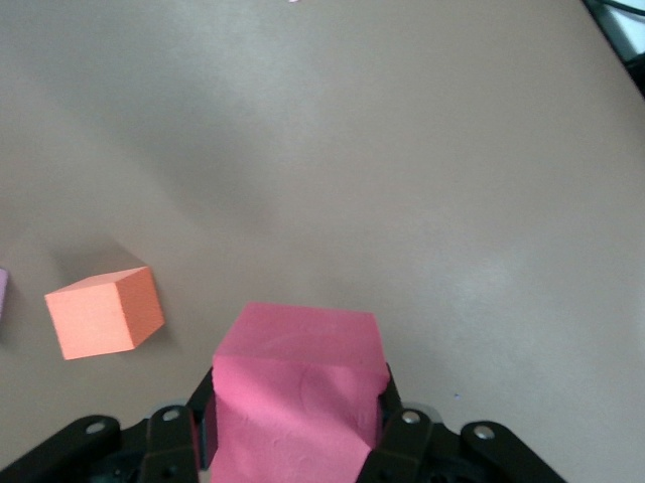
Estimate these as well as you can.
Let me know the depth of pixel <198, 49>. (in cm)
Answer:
around 33.8 centimeters
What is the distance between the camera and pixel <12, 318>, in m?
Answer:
around 0.389 meters
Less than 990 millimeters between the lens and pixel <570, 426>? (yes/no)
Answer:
yes
